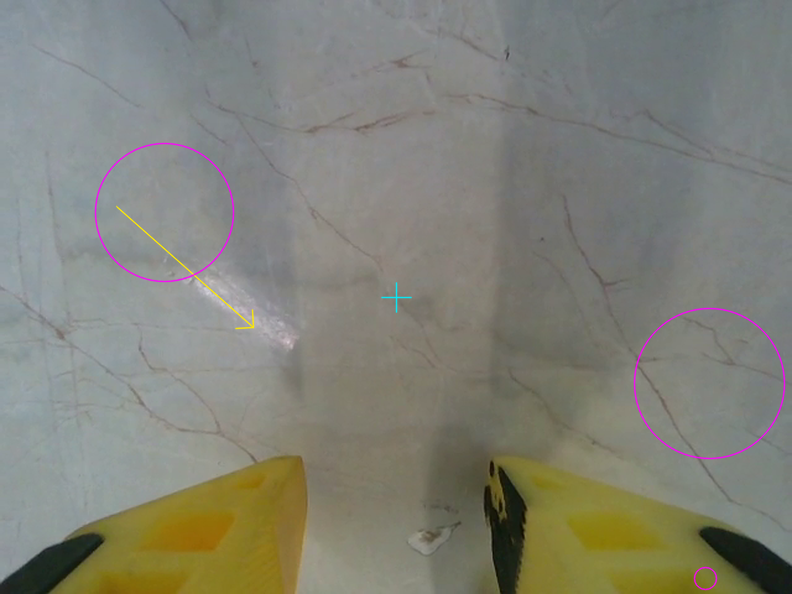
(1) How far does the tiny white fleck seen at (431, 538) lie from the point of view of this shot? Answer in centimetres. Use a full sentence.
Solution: Looking through the camera, the tiny white fleck seen at (431, 538) is about 10cm away.
